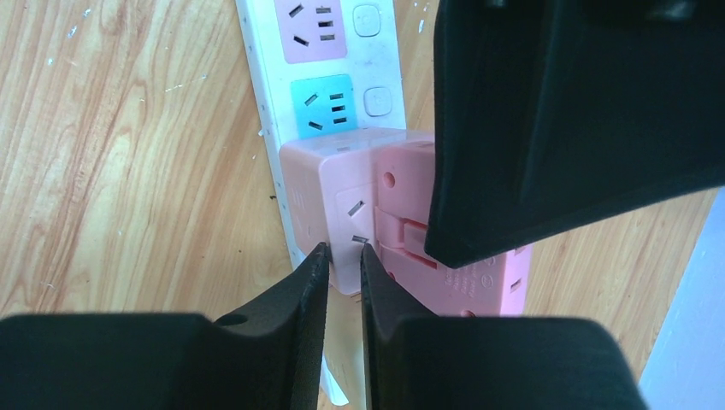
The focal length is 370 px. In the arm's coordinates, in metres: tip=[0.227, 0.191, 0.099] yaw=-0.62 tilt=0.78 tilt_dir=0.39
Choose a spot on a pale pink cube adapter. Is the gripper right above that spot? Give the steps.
Pale pink cube adapter: at (479, 289)
Spot straight below the gripper: (343, 250)
Error right in the picture ~ 0.021 m
Error up in the picture ~ 0.000 m
Picture right, in the arm's axes = (cos(yaw), sin(yaw)) = (cos(-0.62), sin(-0.62)) = (0.814, -0.581)
Picture up, in the arm's axes = (-sin(yaw), cos(yaw)) = (0.581, 0.814)
Move = error right * picture right + error up * picture up = 0.021 * (0.814, -0.581) + 0.000 * (0.581, 0.814) = (0.017, -0.012) m
New position = tip + move = (0.227, 0.191) + (0.017, -0.012) = (0.244, 0.179) m
Length of the move = sqrt(0.017**2 + (-0.012)**2) = 0.021 m
Lined up (within 0.02 m)? 0.021 >= 0.02, so no
